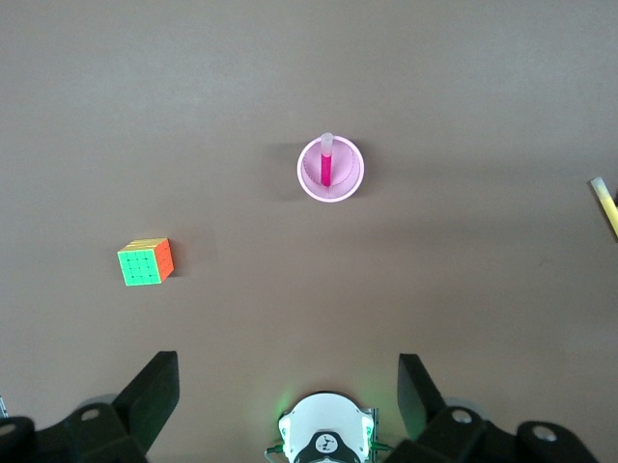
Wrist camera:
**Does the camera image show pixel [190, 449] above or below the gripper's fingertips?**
below

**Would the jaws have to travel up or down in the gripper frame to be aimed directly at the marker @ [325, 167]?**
up

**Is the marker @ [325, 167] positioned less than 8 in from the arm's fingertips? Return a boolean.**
false

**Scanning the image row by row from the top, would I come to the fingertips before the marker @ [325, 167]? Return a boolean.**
false

